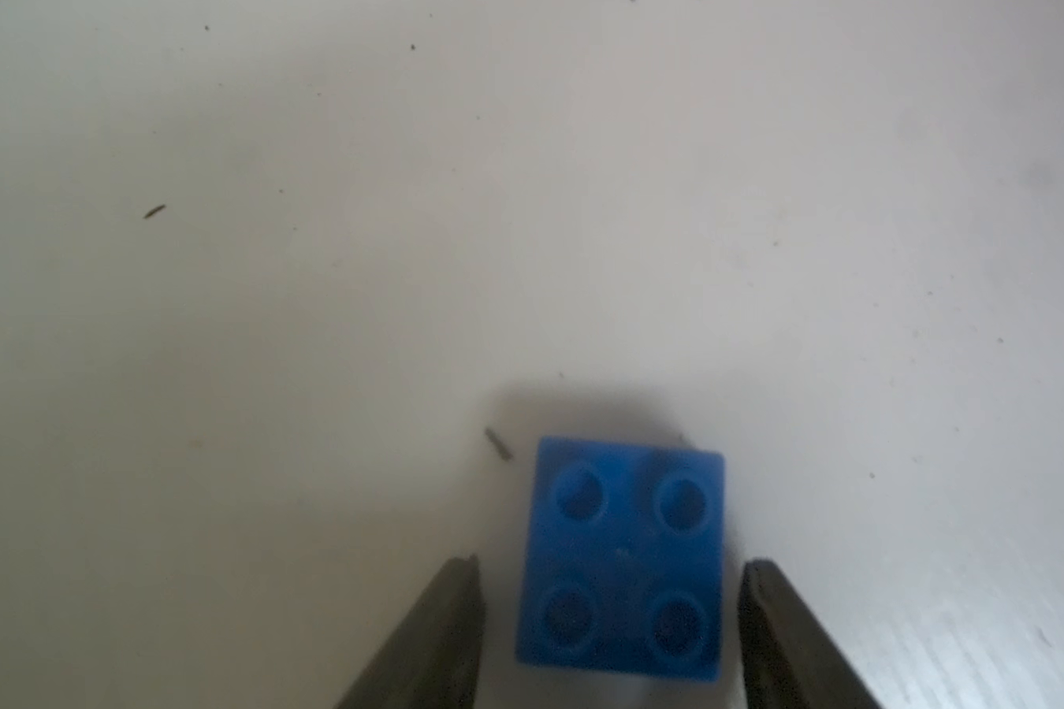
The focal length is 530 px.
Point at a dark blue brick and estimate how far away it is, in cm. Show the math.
Pixel: (627, 505)
Endpoints: (527, 548), (721, 567)
Apparent size = sqrt((721 - 527)**2 + (567 - 548)**2) = 195 px
Real size ~ 3.1 cm
Distance from the camera = focal length * real size / apparent size = 530 * 3.1 / 195 = 8.4 cm
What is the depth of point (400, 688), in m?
0.065
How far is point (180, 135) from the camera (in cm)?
11.6
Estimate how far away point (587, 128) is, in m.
0.118
